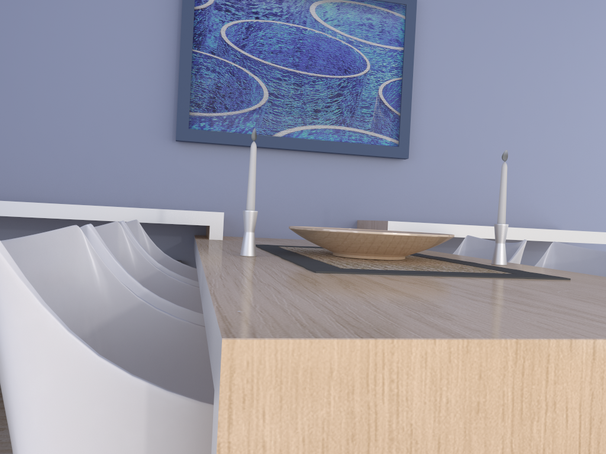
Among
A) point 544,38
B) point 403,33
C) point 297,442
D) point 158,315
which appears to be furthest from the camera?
point 544,38

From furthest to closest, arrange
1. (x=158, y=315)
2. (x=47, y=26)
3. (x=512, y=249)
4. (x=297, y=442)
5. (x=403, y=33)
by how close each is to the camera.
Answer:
(x=403, y=33) > (x=47, y=26) > (x=512, y=249) > (x=158, y=315) > (x=297, y=442)

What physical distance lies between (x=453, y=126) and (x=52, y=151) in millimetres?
2155

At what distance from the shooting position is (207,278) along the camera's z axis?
87cm

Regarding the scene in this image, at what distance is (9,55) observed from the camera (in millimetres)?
2526

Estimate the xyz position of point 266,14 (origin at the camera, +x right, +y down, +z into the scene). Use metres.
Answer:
(-0.19, -1.10, 2.72)

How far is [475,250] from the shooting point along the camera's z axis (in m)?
2.39

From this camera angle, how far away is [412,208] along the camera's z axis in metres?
2.99

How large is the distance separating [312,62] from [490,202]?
1.32 metres

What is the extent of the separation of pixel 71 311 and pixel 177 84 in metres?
1.99

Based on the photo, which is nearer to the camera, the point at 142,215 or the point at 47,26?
the point at 142,215

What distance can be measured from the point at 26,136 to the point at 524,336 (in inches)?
103

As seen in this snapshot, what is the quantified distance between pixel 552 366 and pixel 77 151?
8.34 feet

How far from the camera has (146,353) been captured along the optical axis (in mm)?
1013

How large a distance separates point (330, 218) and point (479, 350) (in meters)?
2.39

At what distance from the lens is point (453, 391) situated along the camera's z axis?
0.49 m

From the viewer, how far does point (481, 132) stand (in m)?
3.07

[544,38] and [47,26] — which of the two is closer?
[47,26]

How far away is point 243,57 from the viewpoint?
2695mm

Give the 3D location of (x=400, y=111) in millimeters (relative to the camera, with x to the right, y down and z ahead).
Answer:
(535, -636, 2883)

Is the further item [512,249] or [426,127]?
[426,127]

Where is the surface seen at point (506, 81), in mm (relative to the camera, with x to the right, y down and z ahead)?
(1202, -857, 3094)

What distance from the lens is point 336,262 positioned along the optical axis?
1317 mm
